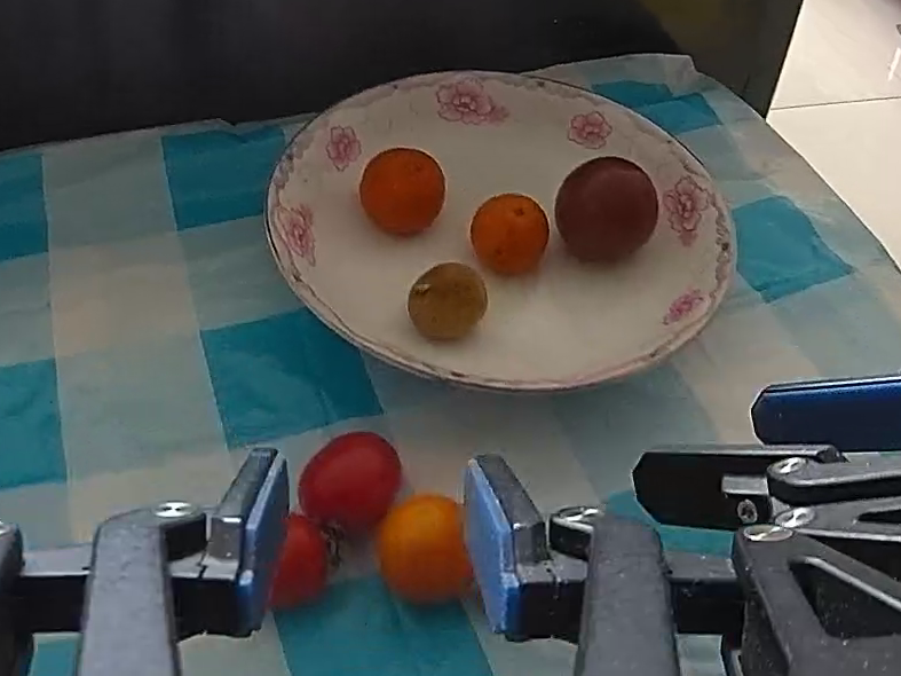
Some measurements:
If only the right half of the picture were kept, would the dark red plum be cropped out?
no
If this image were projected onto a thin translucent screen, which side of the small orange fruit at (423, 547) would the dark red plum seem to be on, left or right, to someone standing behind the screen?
left
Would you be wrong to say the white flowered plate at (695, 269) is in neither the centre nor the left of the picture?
no
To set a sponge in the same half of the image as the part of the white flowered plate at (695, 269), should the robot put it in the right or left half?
right
